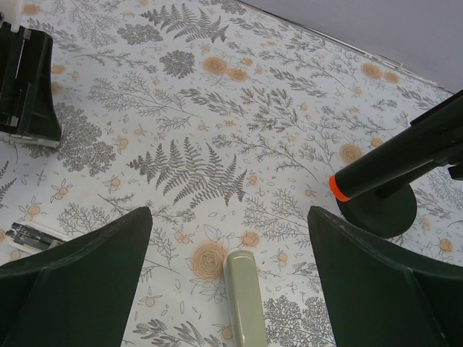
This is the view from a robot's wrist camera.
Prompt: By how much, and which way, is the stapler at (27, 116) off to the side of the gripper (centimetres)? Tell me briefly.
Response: Approximately 19.0 centimetres left.

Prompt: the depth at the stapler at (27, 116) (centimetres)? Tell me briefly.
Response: The stapler at (27, 116) sits about 26.3 centimetres away.

